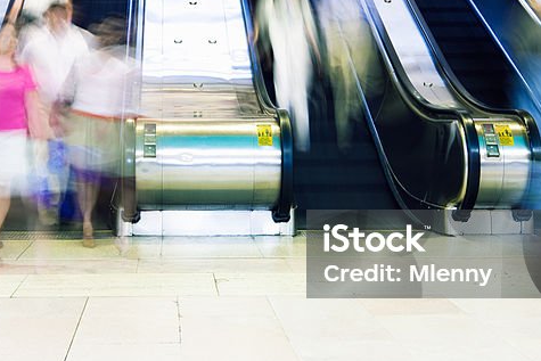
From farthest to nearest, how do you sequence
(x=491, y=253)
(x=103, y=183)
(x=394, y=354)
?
(x=103, y=183) > (x=491, y=253) > (x=394, y=354)

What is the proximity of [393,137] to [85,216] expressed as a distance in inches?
106

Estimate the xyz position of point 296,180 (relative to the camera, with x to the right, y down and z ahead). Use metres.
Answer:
(0.20, 0.00, 6.60)

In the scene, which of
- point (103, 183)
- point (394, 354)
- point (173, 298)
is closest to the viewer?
point (394, 354)

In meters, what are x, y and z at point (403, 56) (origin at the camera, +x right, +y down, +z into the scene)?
(1.18, -1.11, 7.30)

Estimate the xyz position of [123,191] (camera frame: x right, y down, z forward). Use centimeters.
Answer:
(-102, 8, 555)

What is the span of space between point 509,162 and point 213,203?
2.04 metres

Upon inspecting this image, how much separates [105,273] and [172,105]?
7.35ft

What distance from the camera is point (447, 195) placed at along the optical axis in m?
5.94

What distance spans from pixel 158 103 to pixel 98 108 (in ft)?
2.48

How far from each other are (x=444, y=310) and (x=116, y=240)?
2.57m

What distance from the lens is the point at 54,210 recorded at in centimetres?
625

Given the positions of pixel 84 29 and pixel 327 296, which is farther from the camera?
pixel 84 29

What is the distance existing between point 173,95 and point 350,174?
162 centimetres

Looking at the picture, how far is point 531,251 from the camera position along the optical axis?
5.42 m

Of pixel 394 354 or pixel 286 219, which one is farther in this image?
pixel 286 219

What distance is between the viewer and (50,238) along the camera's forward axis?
18.7ft

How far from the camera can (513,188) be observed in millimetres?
5759

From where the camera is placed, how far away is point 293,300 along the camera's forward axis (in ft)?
13.6

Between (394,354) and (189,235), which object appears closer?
(394,354)

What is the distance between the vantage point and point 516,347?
3.46m

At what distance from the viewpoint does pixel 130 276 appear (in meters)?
4.62

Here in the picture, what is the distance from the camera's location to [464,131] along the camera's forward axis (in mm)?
5695
